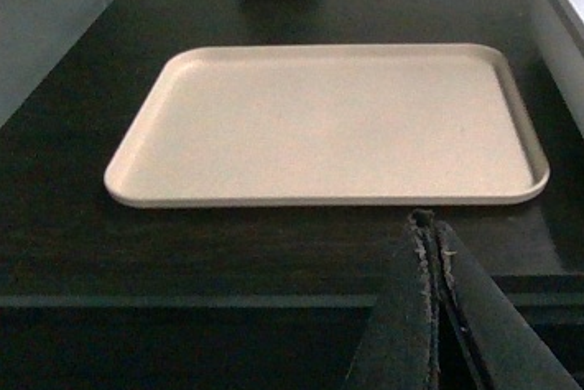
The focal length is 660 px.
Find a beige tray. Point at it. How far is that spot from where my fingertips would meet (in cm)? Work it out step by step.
Where the fingertips would meet: pixel (424, 256), depth ≈ 10.0 cm
Beige tray: pixel (275, 124), depth ≈ 52.5 cm
Forward = object depth − fingertip depth = 52.5 − 10.0 = 42.5 cm
Right of the fingertips ≈ -8.1 cm
Down from the fingertips ≈ -0.9 cm
Distance = √(forward² + right² + down²) = √(42.5² + (-8.1)² + (-0.9)²) = 43.3 cm
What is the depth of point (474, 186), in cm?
44.5
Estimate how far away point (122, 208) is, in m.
0.441
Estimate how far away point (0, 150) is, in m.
0.502
